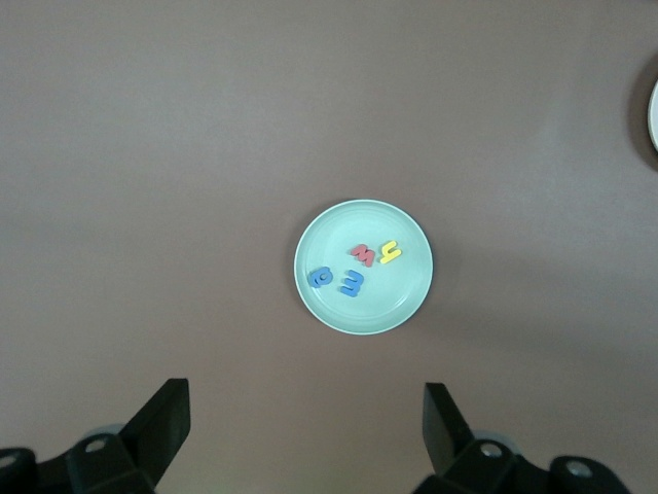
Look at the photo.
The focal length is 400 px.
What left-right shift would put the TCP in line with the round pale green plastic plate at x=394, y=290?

right by 4.0 inches

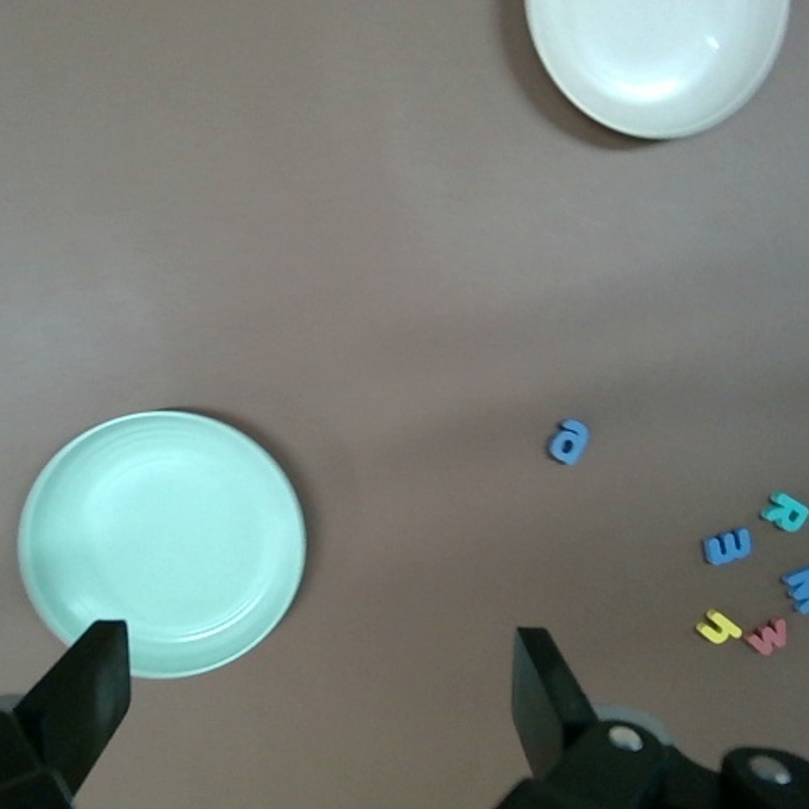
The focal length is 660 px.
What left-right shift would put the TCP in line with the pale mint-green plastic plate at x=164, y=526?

left by 5.5 inches

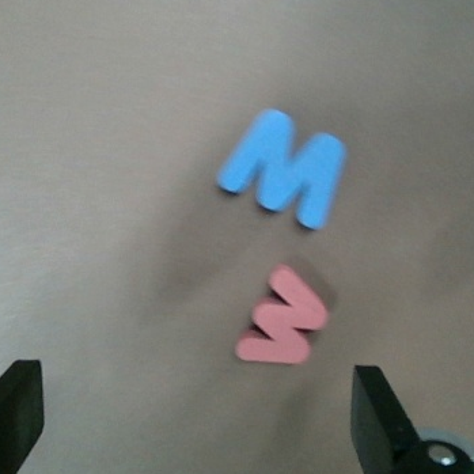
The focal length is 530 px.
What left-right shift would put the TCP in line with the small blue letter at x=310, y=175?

right by 1.4 inches

